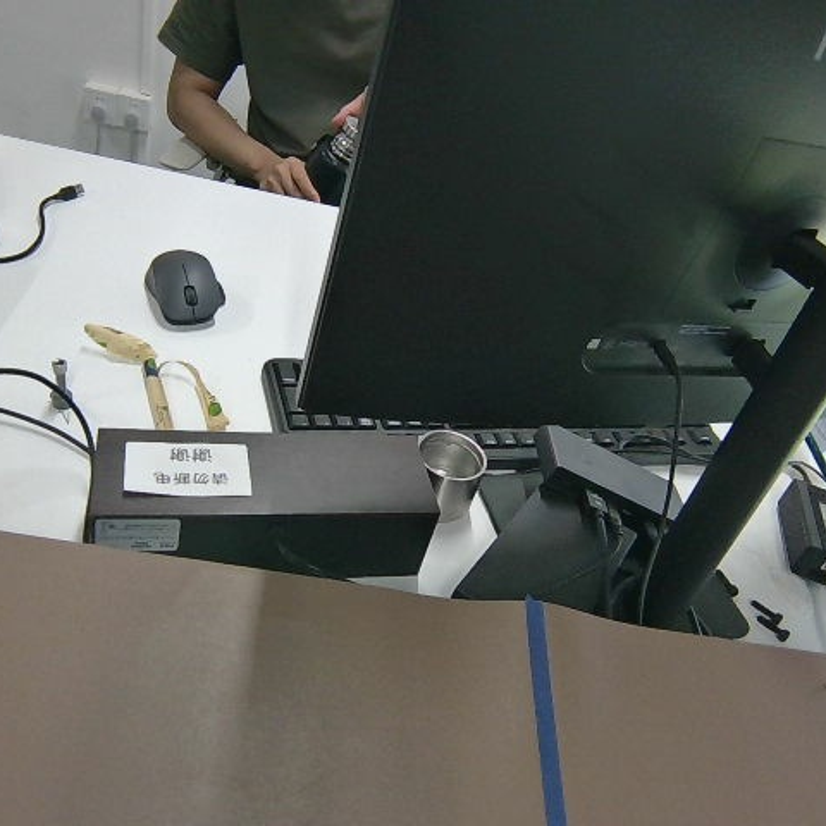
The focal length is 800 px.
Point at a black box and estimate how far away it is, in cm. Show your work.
Pixel: (339, 506)
Opposite edges: (90, 501), (436, 506)
Size in pixels = sqrt((436 - 90)^2 + (506 - 501)^2) = 346 px
Physical size ≈ 22.4 cm
Distance from the camera = focal length * physical size / size in pixels = 800 * 22.4 / 346 = 51.8 cm
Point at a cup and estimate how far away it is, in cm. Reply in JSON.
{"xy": [455, 460], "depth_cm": 64.6}
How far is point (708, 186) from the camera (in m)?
0.433
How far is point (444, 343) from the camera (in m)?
0.473
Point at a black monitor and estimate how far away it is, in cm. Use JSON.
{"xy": [584, 179], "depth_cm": 41.3}
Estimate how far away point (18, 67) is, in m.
2.087
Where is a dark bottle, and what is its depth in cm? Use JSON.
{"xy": [327, 162], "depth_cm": 121.0}
